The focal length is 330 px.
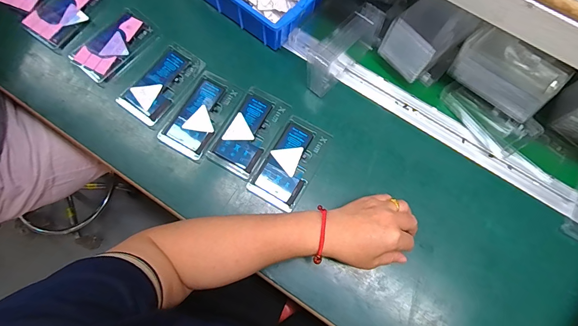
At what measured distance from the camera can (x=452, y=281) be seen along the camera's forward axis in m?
0.438

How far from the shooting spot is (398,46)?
49.1 centimetres

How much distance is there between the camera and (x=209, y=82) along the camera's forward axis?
0.504 meters

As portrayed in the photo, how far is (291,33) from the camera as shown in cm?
51.5

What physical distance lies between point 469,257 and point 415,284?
3.35 inches

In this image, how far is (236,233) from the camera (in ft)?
1.279

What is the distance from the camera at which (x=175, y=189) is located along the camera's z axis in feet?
1.534

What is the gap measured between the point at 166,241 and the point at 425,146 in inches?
14.84

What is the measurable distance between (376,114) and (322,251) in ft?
0.775

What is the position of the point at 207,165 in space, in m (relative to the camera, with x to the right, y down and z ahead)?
(-0.114, 0.003, 0.468)

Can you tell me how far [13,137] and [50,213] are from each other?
2.068 feet

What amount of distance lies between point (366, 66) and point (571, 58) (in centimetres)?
26.2

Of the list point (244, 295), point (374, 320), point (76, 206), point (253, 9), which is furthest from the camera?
point (76, 206)

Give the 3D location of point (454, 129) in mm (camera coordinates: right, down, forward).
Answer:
(250, -51, 502)

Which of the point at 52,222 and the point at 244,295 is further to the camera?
the point at 52,222

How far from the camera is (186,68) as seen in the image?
50.6 centimetres

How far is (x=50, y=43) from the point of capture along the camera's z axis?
0.516 meters

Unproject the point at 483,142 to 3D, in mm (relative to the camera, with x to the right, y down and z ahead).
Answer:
(288, -30, 493)

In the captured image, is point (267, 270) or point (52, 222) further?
point (52, 222)

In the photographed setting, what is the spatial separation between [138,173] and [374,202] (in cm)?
32.4

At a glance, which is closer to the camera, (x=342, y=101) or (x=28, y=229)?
(x=342, y=101)

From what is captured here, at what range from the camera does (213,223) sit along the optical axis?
39.9 centimetres

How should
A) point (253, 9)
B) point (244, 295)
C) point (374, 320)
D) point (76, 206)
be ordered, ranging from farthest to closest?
point (76, 206) > point (244, 295) > point (253, 9) > point (374, 320)
